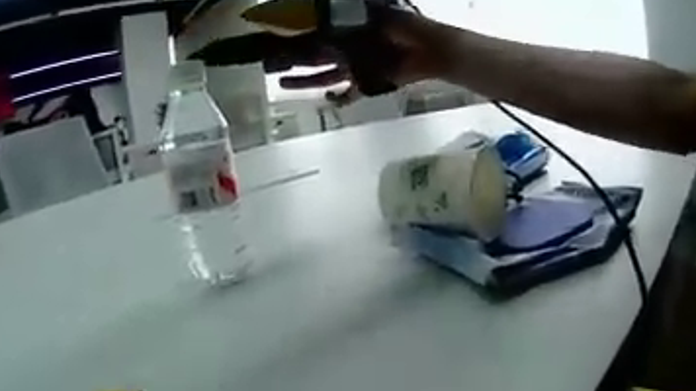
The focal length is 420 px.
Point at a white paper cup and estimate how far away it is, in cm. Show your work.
Pixel: (450, 188)
Opposite edges: (443, 153), (443, 225)
Apparent size = 225 - 153 = 72 px
Physical size ≈ 5.2 cm
Distance from the camera = focal length * physical size / apparent size = 420 * 5.2 / 72 = 30.3 cm
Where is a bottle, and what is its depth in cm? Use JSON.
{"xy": [198, 159], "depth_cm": 28.2}
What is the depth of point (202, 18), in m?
5.563
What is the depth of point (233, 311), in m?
0.271
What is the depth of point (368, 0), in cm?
32.5
